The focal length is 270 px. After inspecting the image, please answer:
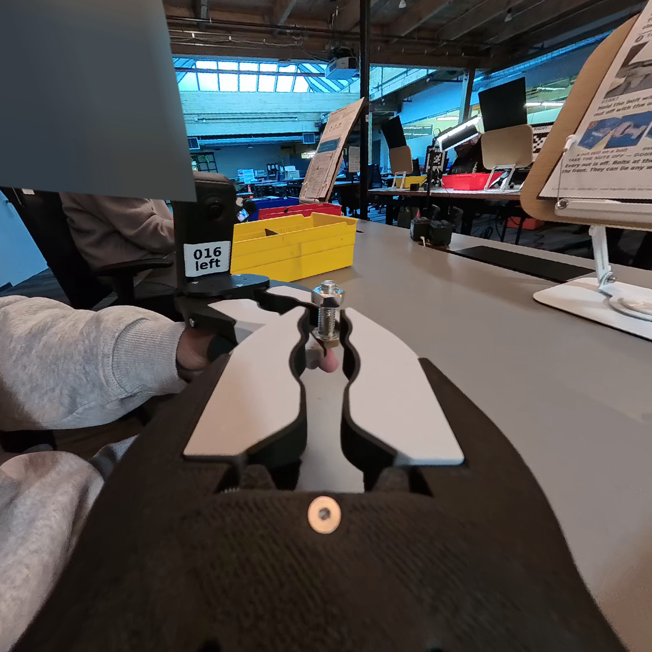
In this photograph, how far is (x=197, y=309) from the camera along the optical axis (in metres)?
0.184

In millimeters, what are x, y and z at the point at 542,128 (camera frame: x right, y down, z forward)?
(1811, -1652, 2292)

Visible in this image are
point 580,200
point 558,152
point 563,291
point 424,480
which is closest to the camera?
point 424,480

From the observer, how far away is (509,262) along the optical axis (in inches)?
23.11

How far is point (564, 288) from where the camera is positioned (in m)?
0.448

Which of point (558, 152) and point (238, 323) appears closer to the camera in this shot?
point (238, 323)

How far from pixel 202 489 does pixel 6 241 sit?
5065mm

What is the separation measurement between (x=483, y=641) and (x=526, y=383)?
29.6cm

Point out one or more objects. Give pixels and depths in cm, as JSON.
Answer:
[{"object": "document stand", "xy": [554, 129], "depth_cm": 37.8}, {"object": "bolt", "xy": [326, 321], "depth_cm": 14.9}]

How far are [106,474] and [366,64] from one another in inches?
75.44

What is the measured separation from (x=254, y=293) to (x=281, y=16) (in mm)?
6393

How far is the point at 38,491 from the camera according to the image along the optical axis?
211 mm

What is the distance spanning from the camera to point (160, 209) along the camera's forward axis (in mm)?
973

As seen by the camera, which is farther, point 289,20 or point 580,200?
point 289,20

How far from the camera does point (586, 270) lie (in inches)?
20.35

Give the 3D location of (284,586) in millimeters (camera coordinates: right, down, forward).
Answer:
(-6, 40, 42)

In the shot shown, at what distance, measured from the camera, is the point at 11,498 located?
0.198m

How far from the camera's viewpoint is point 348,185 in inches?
164.54
